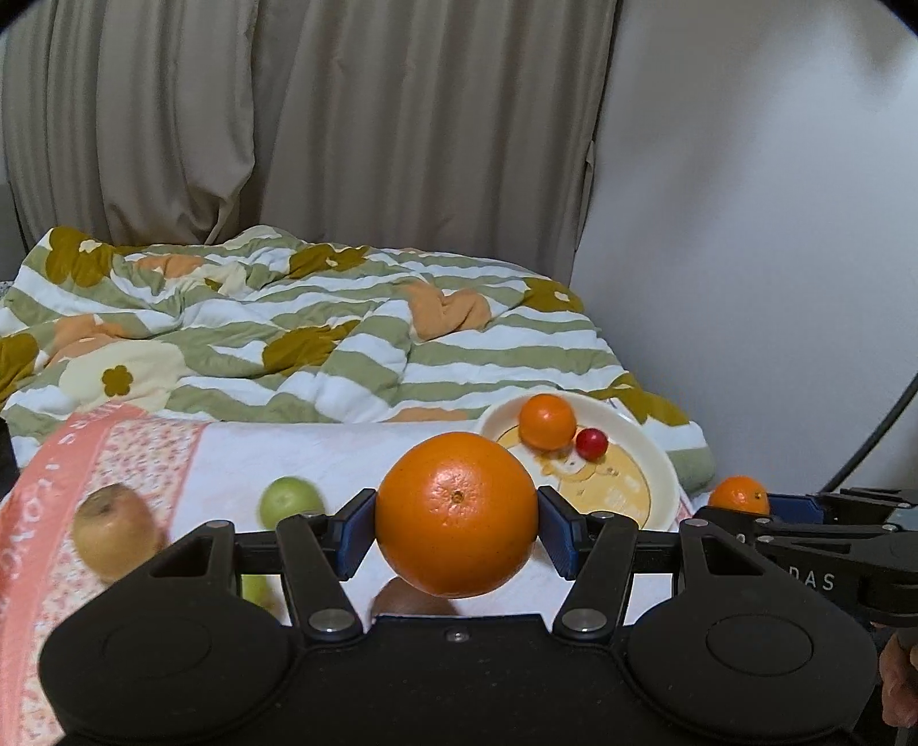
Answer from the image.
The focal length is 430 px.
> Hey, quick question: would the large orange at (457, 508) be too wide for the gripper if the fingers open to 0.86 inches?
yes
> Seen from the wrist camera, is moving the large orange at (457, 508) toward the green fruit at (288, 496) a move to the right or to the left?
left
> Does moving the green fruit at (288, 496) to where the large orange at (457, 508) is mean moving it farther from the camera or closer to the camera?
closer
